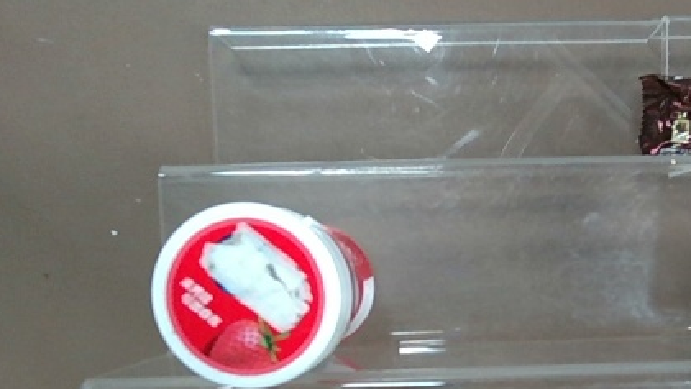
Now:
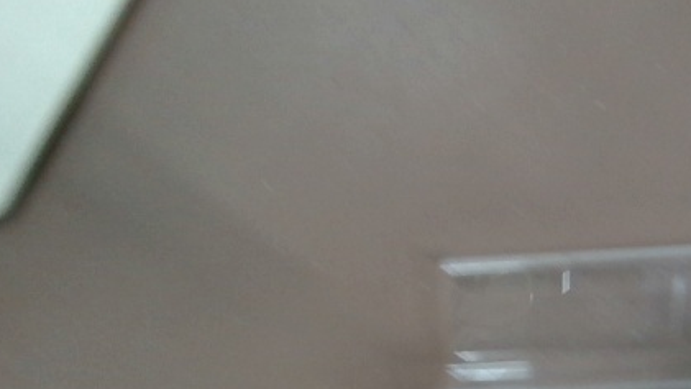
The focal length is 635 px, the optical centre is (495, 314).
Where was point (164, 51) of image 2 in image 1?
out of view
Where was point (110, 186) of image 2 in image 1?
out of view
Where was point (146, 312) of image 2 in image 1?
out of view
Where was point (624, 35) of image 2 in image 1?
out of view
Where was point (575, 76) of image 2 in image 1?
out of view
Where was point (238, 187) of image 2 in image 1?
out of view
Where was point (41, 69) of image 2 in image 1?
out of view
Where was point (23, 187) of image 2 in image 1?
out of view
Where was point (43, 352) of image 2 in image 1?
out of view
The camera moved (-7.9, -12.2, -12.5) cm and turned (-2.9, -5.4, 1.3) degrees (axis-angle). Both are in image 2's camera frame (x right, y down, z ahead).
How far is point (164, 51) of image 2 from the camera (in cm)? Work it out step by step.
Same point in image 1: out of view, so can't triangulate
Depth by eye ≈ 46.1 cm
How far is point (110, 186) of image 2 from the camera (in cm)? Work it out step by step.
Same point in image 1: out of view, so can't triangulate
Depth by eye ≈ 47.4 cm
